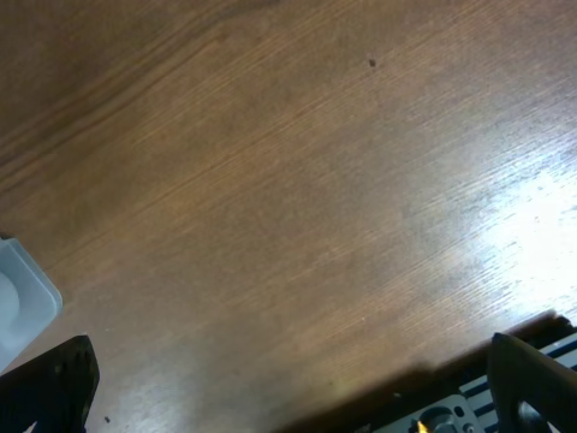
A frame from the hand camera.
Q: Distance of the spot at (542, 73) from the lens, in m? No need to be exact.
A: Approximately 0.27 m
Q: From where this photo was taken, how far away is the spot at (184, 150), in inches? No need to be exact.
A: Approximately 12 in
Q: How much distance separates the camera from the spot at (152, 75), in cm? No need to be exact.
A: Approximately 28 cm
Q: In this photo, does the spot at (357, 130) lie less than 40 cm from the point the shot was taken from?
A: Yes
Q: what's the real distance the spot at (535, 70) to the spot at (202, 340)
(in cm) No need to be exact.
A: Approximately 33 cm
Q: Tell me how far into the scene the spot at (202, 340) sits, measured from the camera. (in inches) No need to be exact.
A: Approximately 13 in
